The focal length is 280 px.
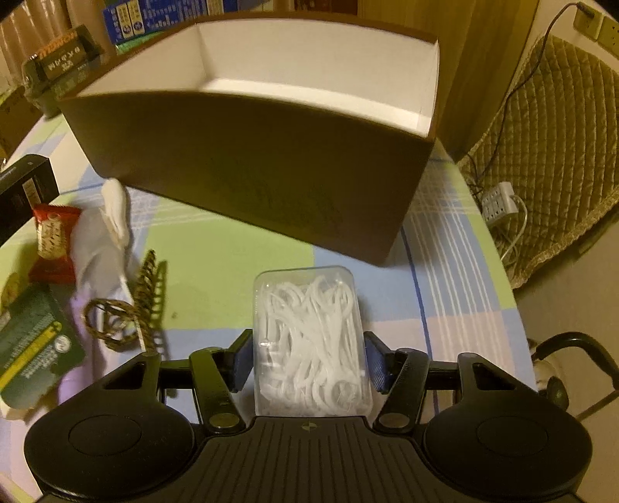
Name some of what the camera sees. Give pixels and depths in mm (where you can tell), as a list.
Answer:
- white tube (114,209): 229 mm
- green packet (31,344)
- red snack packet (52,243)

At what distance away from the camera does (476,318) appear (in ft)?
0.63

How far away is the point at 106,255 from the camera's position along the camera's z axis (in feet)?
0.63

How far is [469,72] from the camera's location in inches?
22.28

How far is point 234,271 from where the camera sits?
21.1 centimetres

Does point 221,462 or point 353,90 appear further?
point 353,90

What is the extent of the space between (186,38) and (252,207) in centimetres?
32.0

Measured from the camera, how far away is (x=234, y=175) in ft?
0.61

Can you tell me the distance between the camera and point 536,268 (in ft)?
1.72

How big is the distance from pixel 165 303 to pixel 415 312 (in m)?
0.18

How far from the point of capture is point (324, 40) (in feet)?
0.90

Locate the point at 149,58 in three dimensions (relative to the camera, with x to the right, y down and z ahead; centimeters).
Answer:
(-20.0, -26.4, 25.4)

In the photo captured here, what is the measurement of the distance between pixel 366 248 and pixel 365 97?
24.9cm

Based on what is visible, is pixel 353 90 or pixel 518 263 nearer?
pixel 353 90

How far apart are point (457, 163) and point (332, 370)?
0.90m

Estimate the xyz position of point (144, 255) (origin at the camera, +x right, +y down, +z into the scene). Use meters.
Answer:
(-0.138, -0.009, 0.219)

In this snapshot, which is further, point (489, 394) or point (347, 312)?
point (347, 312)

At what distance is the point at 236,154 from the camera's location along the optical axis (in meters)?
0.17
